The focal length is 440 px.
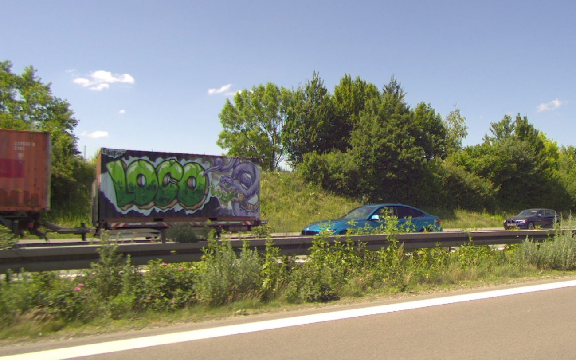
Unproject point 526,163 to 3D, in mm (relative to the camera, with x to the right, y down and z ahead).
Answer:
(24977, -1719, 43887)

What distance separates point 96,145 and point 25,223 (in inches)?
130

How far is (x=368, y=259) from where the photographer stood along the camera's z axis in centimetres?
795

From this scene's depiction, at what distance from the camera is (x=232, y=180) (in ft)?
59.9

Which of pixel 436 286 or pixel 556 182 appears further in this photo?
pixel 556 182

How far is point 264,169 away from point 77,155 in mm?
6995

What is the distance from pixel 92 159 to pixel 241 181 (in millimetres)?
5558

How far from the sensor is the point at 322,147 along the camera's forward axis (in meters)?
41.4

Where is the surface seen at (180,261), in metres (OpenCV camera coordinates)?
(-1.74, 1.28, 7.30)

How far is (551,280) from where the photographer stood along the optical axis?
24.5 feet

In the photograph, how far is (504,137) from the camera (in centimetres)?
4354

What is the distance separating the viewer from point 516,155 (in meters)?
42.9

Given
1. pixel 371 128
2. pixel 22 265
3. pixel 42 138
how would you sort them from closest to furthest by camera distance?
1. pixel 22 265
2. pixel 42 138
3. pixel 371 128

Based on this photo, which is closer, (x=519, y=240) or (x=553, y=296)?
(x=553, y=296)

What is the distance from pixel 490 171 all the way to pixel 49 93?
3840cm

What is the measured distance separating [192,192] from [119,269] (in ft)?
37.5

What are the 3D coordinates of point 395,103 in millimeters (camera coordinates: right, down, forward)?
(9653, -6582, 38638)

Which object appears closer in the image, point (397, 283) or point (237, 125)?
point (397, 283)

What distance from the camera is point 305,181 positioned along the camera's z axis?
3603 centimetres

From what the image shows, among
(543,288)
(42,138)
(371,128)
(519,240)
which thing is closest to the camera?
(543,288)

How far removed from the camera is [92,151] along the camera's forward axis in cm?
1603

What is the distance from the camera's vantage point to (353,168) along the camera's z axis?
36.7 meters

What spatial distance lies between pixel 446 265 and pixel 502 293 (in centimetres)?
185
